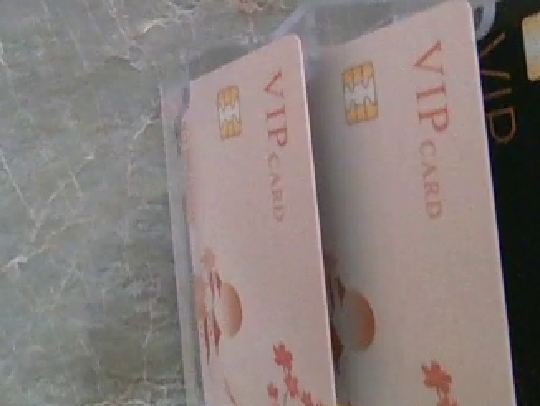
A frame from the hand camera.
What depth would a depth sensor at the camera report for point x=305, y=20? 179 millimeters
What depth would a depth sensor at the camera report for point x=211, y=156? 157 millimeters
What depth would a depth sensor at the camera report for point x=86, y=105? 170 millimeters
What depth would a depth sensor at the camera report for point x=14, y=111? 168 millimeters
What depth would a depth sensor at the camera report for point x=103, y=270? 169 millimeters
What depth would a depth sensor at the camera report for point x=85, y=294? 169 millimeters
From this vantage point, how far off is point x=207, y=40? 175 millimeters
